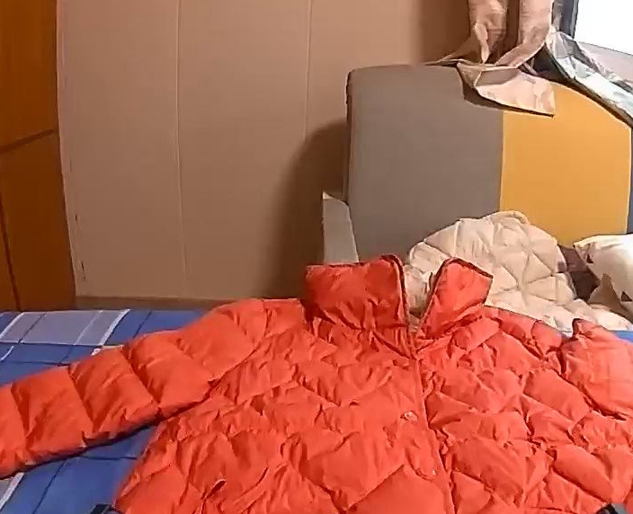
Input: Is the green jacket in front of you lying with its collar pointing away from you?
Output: The jacket's collar does point away from me, but the jacket is orange-red, not green.
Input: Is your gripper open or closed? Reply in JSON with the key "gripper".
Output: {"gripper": "open"}
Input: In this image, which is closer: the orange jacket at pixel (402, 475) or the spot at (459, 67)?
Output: The orange jacket at pixel (402, 475)
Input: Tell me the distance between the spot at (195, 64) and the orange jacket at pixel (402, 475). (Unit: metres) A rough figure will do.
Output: Approximately 1.5 m
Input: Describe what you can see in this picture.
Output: A puffy orange-red quilted jacket is spread out on a blue patterned bed cover, with a grey and yellow upholstered panel, a cream quilted item and a plain beige wall behind it.
